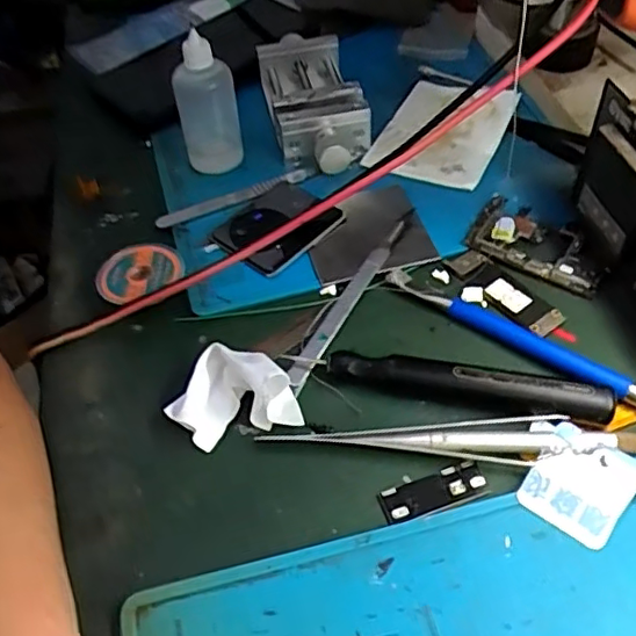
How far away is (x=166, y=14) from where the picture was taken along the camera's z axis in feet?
1.79

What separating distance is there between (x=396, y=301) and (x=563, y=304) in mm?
84

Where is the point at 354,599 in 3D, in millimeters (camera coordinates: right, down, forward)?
(14, 104, 250)

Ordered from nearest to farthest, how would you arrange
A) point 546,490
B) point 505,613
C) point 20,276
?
1. point 505,613
2. point 546,490
3. point 20,276

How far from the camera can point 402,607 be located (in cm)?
24.7

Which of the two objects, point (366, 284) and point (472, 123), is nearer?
point (366, 284)

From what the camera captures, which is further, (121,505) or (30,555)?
(121,505)

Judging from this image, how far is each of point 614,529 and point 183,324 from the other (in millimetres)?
218

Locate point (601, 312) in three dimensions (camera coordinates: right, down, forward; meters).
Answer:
(0.141, -0.003, 0.334)

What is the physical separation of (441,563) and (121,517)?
0.427ft

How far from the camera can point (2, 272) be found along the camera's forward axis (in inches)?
47.88

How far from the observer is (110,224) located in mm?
398

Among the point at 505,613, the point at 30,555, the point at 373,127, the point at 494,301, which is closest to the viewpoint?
the point at 30,555

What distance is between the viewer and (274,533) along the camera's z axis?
27.0cm

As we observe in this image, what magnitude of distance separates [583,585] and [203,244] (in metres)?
0.25

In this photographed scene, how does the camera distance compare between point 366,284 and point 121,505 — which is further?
point 366,284

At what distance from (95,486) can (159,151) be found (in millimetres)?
238

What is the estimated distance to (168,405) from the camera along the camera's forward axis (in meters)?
0.30

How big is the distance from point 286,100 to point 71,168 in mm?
141

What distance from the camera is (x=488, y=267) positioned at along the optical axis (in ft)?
1.16

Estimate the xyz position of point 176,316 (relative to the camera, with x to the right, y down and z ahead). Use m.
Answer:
(-0.073, -0.001, 0.349)

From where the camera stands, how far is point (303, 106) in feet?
1.32

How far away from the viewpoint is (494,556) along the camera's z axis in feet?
0.84
